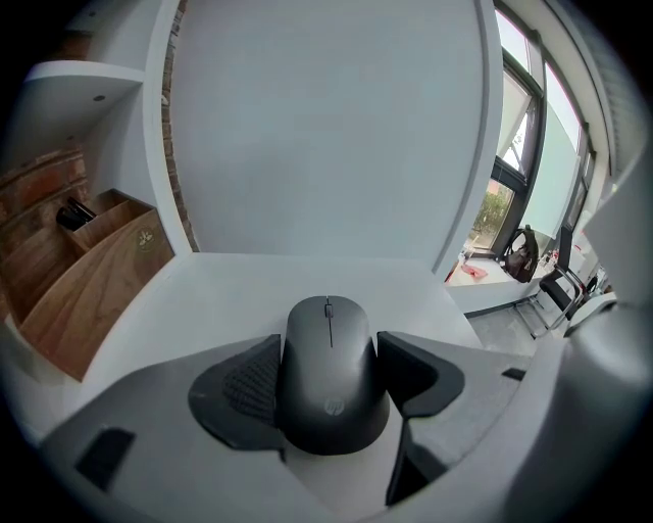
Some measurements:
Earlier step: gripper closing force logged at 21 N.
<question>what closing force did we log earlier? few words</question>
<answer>21 N</answer>
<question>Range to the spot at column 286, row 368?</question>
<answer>3.1 inches</answer>
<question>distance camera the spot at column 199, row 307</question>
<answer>4.9 inches</answer>
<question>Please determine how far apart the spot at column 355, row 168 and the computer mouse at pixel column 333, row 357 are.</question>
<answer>18.8 inches</answer>
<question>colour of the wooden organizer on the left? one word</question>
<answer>Brown</answer>
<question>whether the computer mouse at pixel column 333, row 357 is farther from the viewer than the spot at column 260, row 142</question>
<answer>no</answer>
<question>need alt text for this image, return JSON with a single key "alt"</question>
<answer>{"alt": "Fisheye view of a dark computer mouse between black gripper fingers on a white desk, with a wooden organizer to the left and windows to the right"}</answer>
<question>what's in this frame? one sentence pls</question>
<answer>A wrist or gripper camera view of a dark computer mouse between two black gripper fingers over a white surface, with a wooden organizer on the left and windows and a chair on the right.</answer>
